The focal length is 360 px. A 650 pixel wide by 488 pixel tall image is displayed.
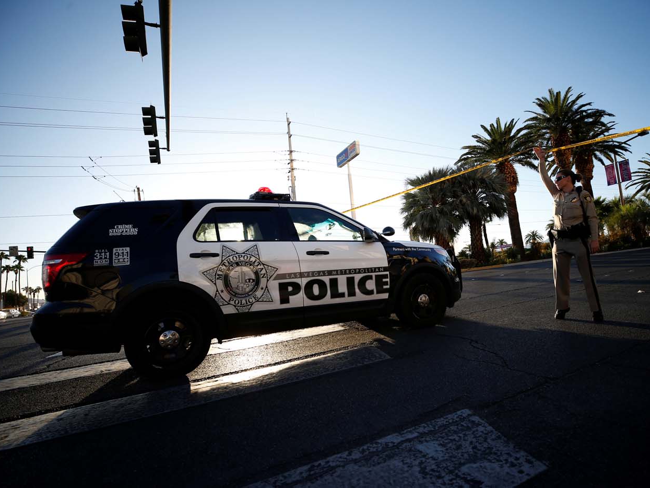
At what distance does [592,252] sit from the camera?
13.8 ft

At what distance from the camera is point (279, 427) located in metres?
2.33

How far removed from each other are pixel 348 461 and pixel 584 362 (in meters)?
2.44

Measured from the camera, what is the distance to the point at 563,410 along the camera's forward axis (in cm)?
222

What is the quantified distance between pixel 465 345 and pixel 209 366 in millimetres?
2828

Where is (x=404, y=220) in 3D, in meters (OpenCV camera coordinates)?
(5.98, -1.77, 26.49)

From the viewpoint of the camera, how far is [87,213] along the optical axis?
3748mm

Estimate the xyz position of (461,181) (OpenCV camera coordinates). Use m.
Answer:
(9.63, -4.40, 24.92)

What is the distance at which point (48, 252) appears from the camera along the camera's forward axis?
3.39 meters

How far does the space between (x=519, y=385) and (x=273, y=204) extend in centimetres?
313

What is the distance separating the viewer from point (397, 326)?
17.0 feet

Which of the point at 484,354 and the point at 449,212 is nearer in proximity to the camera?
the point at 484,354

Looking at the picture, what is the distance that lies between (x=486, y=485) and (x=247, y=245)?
3.05 meters

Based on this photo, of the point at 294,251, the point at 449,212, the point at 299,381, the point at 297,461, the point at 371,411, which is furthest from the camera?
the point at 449,212

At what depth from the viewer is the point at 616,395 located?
2.38 metres

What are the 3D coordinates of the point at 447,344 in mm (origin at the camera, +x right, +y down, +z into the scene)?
(1386, 1136, 4002)

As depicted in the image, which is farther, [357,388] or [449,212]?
[449,212]

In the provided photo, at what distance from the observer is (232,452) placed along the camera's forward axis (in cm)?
205

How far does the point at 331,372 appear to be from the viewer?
131 inches

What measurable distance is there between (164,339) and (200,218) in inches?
50.9

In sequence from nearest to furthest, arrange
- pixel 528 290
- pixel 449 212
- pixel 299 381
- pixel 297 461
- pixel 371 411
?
pixel 297 461
pixel 371 411
pixel 299 381
pixel 528 290
pixel 449 212

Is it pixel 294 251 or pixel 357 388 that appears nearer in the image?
pixel 357 388

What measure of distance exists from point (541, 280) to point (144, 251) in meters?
10.1
